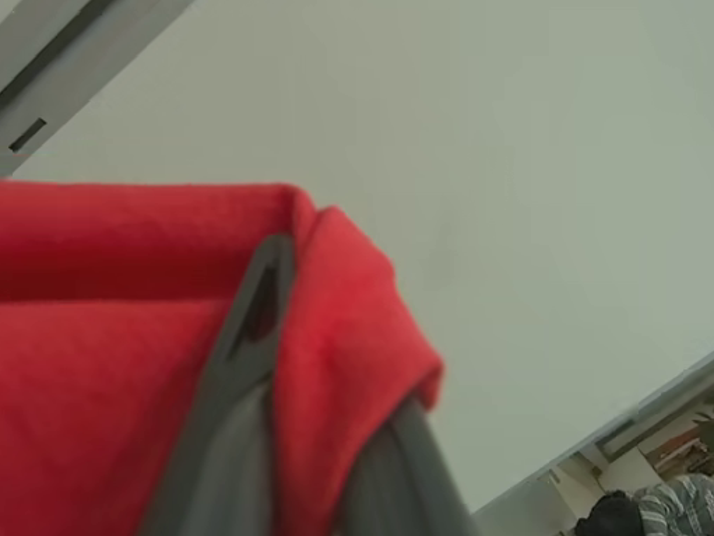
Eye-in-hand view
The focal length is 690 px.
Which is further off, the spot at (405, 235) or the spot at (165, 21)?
The spot at (405, 235).

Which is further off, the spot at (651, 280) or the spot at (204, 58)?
The spot at (651, 280).

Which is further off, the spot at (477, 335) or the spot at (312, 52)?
The spot at (477, 335).

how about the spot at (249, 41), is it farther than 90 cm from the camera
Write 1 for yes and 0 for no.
0

